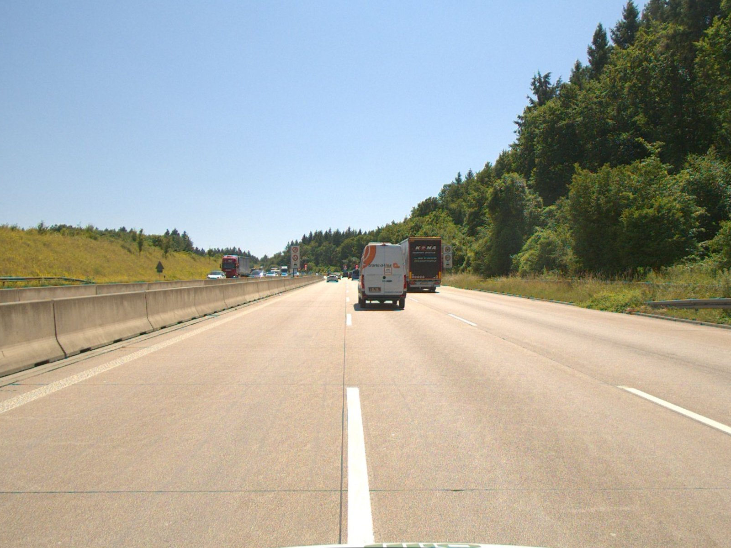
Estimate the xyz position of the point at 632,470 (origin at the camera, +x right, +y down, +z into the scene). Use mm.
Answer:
(2087, 1464, 5736)

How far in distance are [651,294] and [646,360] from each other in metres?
17.8

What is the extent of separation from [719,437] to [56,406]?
22.9ft

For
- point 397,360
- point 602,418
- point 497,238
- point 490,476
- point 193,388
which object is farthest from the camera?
point 497,238

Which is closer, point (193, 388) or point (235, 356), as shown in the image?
point (193, 388)

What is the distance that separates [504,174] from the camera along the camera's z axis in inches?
2923

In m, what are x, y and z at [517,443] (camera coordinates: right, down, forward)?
(1.37, 1.45, 6.61)

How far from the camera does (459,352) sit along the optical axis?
46.1 feet

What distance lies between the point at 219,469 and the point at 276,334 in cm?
1255

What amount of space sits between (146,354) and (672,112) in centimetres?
6778

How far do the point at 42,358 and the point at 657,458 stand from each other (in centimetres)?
995

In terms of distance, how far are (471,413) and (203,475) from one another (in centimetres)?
340

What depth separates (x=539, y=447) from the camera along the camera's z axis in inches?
253

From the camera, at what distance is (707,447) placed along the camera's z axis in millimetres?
6446

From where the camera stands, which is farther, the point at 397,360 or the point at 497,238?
the point at 497,238

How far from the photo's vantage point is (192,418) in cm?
765

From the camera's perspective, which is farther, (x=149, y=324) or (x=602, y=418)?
(x=149, y=324)

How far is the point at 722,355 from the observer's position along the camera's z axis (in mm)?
13668

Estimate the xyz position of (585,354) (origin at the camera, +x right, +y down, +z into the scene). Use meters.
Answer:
(4.13, 1.43, 13.75)

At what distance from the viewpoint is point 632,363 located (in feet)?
40.4

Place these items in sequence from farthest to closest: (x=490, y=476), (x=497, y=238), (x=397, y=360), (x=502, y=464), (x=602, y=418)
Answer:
(x=497, y=238) → (x=397, y=360) → (x=602, y=418) → (x=502, y=464) → (x=490, y=476)

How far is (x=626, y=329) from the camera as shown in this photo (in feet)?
63.7

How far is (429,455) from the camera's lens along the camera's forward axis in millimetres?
6156
